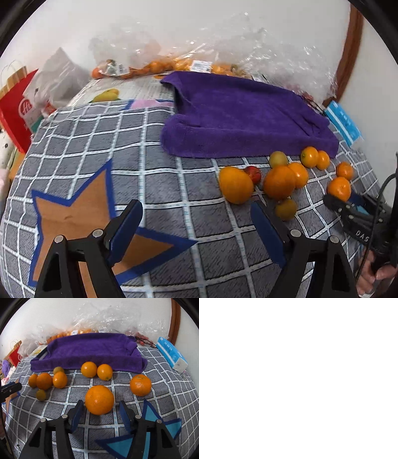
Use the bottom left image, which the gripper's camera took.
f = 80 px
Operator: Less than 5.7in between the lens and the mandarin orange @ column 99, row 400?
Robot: Yes
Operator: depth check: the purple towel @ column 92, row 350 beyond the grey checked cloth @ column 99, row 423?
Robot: Yes
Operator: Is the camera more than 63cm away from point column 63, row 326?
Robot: No
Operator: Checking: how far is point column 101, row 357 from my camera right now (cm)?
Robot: 15.6cm
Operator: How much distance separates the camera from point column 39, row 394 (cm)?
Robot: 11.6cm
